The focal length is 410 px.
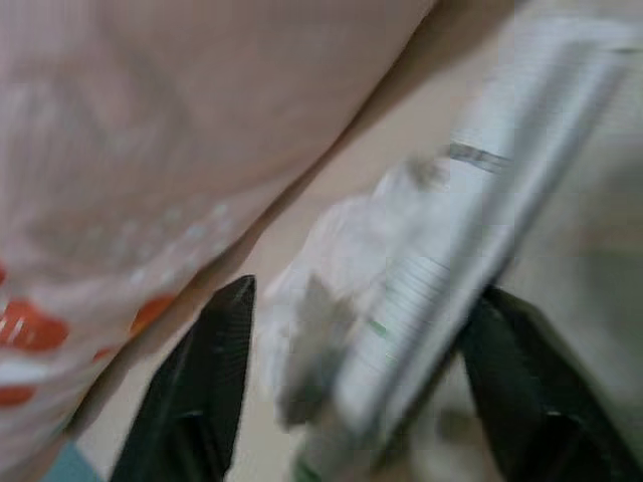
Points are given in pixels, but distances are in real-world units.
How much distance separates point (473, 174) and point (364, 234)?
0.053 m

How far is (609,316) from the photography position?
88 millimetres

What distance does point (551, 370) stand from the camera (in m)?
0.071

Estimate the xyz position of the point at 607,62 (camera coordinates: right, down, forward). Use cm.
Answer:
(5.9, -3.5, 8.3)

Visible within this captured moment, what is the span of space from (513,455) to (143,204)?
14.3cm

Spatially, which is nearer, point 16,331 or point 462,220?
point 462,220

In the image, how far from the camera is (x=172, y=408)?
67 mm

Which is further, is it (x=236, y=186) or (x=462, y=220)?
(x=236, y=186)

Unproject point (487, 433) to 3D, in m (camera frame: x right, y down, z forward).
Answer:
(0.034, 0.040, 0.081)

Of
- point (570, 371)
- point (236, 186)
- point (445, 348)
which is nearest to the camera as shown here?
point (570, 371)

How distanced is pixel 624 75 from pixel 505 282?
5.2 centimetres

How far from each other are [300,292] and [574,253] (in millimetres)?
90

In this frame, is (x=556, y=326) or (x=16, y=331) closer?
(x=556, y=326)

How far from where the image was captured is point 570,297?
3.68 inches

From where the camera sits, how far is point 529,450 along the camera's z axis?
69 millimetres

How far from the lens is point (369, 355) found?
0.310 ft

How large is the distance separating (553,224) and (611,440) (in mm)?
52

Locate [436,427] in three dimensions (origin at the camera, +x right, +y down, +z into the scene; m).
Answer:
(0.029, 0.049, 0.102)

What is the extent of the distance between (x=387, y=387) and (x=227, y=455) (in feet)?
0.121

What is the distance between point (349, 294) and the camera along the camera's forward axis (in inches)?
5.18

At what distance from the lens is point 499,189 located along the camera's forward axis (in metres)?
0.087

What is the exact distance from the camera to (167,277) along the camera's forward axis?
201 millimetres

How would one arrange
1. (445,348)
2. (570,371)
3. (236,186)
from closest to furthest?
(570,371)
(445,348)
(236,186)
